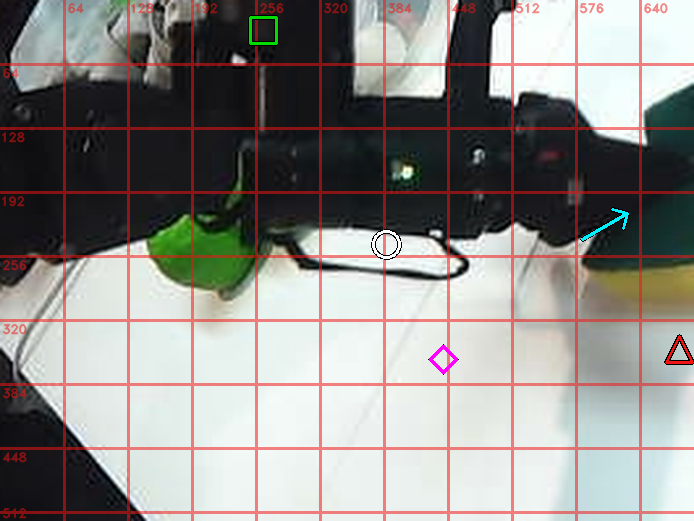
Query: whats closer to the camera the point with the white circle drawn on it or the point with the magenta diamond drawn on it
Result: point with the magenta diamond drawn on it
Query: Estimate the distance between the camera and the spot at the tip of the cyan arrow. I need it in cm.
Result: 51.1
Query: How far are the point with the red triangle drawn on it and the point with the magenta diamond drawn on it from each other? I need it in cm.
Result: 17.1
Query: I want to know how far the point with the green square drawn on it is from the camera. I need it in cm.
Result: 46.8
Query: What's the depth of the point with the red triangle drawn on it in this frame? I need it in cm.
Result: 49.6
